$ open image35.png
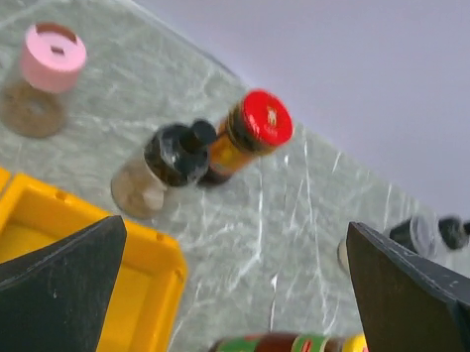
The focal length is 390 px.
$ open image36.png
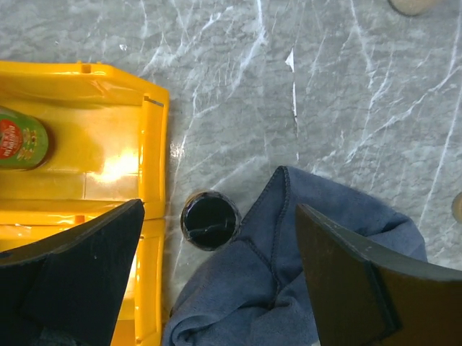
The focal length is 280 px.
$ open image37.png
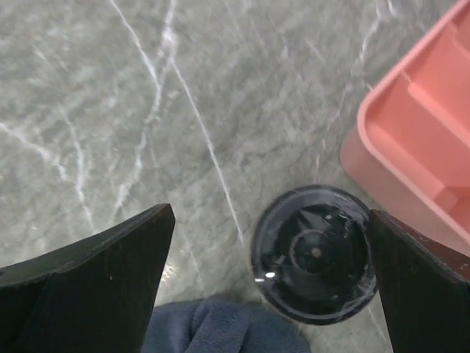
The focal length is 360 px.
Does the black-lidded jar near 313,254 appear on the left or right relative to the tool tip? Right
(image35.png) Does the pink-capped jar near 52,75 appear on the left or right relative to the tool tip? Left
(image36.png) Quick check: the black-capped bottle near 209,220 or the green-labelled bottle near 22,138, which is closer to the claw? The black-capped bottle
